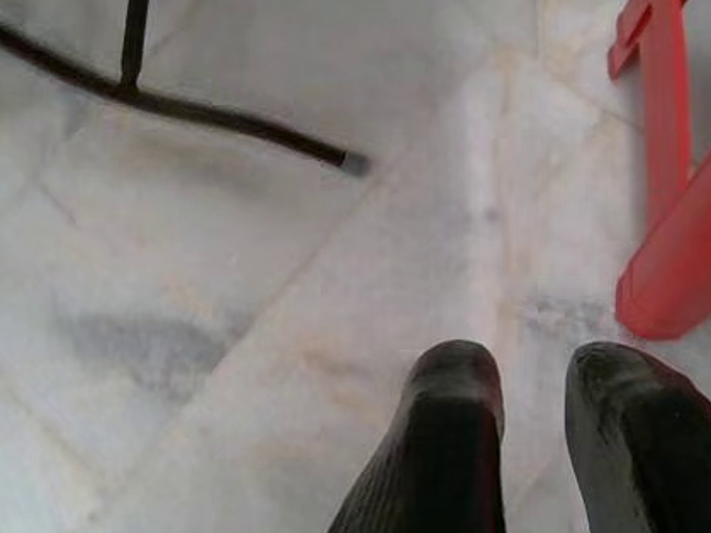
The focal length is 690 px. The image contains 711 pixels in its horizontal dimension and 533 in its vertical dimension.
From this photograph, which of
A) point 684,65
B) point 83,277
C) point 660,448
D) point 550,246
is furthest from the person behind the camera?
point 83,277

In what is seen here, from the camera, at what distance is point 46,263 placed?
0.80m

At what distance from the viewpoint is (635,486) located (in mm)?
64

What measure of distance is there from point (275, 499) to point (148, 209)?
1.146 ft

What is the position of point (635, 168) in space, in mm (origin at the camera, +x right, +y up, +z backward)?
(299, 104, -713)

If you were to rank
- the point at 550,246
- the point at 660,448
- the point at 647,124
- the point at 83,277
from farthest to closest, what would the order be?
1. the point at 83,277
2. the point at 550,246
3. the point at 647,124
4. the point at 660,448

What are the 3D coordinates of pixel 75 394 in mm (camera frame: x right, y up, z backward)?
(-288, -134, -740)

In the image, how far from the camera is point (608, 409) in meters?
0.07

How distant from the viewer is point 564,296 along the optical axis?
2.245 feet

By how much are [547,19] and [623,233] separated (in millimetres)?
273

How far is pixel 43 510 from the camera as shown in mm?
707

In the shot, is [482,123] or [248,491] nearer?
[248,491]

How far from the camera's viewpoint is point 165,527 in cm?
67.7

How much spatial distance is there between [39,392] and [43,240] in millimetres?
172

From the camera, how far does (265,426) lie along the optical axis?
692mm

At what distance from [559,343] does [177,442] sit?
396 mm

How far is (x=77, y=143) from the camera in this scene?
84.4 centimetres

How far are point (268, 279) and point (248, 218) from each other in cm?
7.5

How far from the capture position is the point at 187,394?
71.7cm

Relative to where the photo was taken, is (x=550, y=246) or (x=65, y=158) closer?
(x=550, y=246)

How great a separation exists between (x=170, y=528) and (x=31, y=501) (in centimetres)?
15.0

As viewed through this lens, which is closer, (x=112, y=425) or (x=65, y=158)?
(x=112, y=425)

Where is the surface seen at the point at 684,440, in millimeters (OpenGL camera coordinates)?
(32, -17, -64)
